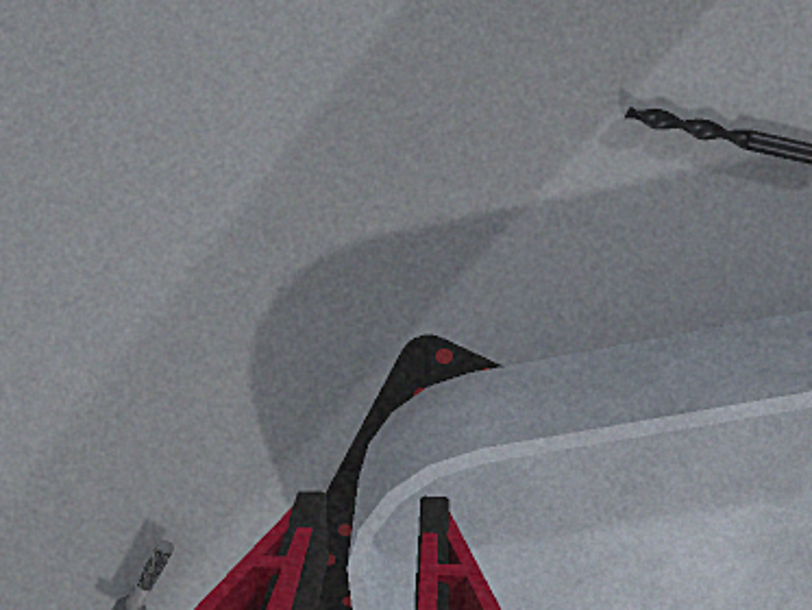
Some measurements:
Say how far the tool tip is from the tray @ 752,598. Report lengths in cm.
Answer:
18.6 centimeters.
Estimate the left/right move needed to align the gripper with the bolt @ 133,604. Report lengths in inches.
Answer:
Left: 3.7 inches.
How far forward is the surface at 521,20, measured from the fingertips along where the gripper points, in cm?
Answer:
9.4 centimeters.
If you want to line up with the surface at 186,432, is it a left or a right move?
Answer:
Left.
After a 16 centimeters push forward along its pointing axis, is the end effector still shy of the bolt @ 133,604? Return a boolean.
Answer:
False
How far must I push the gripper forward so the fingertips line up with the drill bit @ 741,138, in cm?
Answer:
9.3 centimeters.
